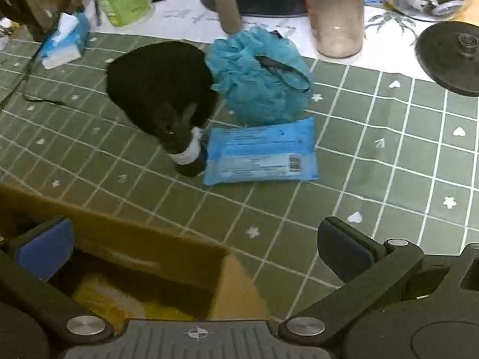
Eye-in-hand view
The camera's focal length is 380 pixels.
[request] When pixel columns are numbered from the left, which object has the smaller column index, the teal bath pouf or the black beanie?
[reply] the black beanie
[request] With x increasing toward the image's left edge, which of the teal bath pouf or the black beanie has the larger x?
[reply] the black beanie
